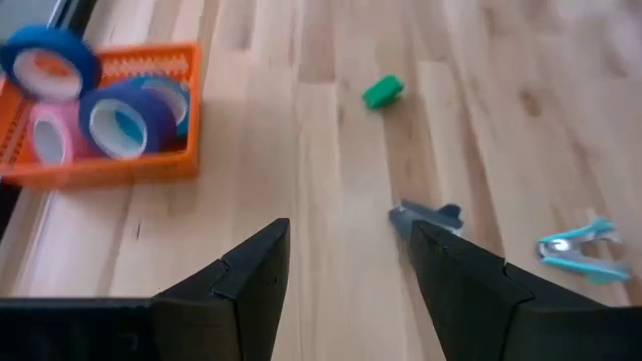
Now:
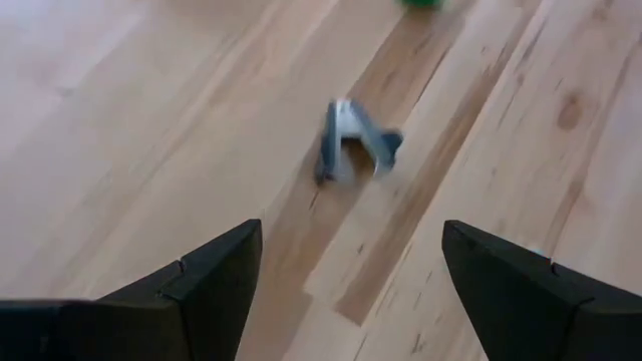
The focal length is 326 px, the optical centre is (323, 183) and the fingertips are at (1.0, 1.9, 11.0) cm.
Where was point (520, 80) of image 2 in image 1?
[484, 108]
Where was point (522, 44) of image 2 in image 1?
[466, 84]
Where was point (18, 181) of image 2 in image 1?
out of view
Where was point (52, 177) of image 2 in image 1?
out of view
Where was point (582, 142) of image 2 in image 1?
[555, 117]
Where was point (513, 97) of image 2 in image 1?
[489, 120]
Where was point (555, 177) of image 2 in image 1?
[559, 151]
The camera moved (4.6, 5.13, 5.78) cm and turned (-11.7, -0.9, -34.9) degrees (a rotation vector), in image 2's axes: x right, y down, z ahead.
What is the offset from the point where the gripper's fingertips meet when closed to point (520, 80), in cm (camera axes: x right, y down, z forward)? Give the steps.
Same point in image 1: (484, 108)
Lens distortion: small
Without the rotation = (484, 108) rotated by (11.7, 0.9, 34.9) degrees = (531, 153)
Shift in y = 153 - 80 = 73 px
Pixels from centre = 153 - 183 = -30 px
Depth = (focal length * move down - pixels from centre * move ahead) / shift = (326 * 5.13 - (-30) * 5.78) / 73 = (1672.38 - (-173.4)) / 73 = 1845.78 / 73 = 25.3 cm
Right of the camera ≈ 15.5 cm
Down from the camera ≈ -8.0 cm
From the fingertips = (right, down, depth) - fingertips = (15.5, -8.0, 25.3) - (1.0, 1.9, 11.0) = (14.5, -9.9, 14.3) cm
Between the fingers? no
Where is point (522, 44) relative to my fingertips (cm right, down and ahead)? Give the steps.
Same point in image 1: (466, 84)
Lens distortion: small
Without the rotation = (466, 84) rotated by (11.7, 0.9, 34.9) degrees = (533, 121)
Shift in y = 121 - 44 = 77 px
Pixels from centre = 121 - 183 = -62 px
Depth = (focal length * move down - pixels from centre * move ahead) / shift = (326 * 5.13 - (-62) * 5.78) / 77 = (1672.38 - (-358.36)) / 77 = 2030.74 / 77 = 26.4 cm
Right of the camera ≈ 16.3 cm
Down from the camera ≈ -11.4 cm
From the fingertips = (right, down, depth) - fingertips = (16.3, -11.4, 26.4) - (1.0, 1.9, 11.0) = (15.3, -13.3, 15.4) cm
Between the fingers? no
